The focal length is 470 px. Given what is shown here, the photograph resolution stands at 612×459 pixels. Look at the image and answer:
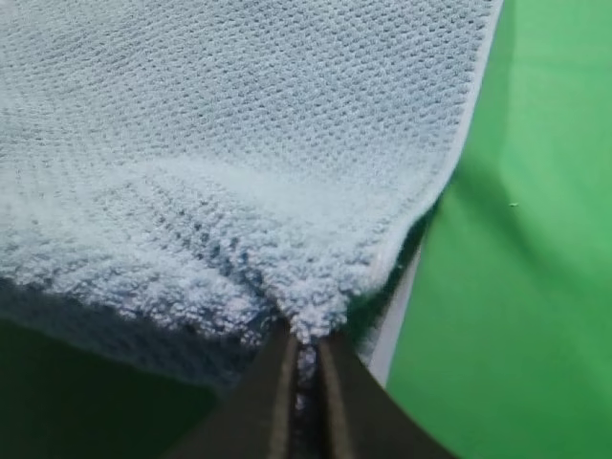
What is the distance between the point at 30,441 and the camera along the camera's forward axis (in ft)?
0.886

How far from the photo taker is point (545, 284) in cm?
25.7

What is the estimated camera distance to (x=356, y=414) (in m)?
0.078

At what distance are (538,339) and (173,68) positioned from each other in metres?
0.263

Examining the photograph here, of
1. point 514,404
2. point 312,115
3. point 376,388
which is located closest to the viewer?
point 376,388

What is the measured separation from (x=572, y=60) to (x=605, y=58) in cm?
1.9

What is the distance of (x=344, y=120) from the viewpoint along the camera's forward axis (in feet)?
0.887

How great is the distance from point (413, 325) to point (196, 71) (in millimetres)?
201

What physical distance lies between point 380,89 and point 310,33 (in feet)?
0.200

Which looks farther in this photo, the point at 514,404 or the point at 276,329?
the point at 514,404

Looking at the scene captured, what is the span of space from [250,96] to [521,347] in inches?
8.08

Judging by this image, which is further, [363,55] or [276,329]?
[363,55]

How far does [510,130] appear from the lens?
29.2 cm

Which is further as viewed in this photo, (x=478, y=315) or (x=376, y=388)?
(x=478, y=315)

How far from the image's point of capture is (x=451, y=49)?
0.284 meters

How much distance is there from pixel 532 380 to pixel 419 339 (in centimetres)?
5.8

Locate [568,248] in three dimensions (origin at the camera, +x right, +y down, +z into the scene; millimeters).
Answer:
(145, 16, 261)

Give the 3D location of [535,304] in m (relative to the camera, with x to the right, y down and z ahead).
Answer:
(0.123, 0.046, 0.255)

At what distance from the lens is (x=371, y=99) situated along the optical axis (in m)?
0.275

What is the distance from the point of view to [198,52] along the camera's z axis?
303 mm

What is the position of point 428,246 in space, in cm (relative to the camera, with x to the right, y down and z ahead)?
(7.2, 1.6, 27.6)

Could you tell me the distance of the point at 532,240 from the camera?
0.874 feet

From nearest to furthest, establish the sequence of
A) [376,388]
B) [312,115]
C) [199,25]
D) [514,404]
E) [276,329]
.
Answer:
[376,388] < [276,329] < [514,404] < [312,115] < [199,25]
